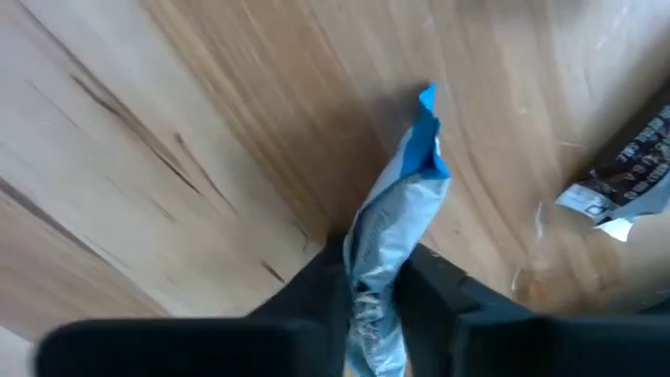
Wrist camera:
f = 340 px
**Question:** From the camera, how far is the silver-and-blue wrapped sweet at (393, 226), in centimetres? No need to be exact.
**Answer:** 7 centimetres

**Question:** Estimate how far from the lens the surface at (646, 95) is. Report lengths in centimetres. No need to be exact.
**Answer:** 9 centimetres

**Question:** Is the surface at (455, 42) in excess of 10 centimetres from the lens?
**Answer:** nope

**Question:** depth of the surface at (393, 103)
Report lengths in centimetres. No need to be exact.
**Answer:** 8 centimetres

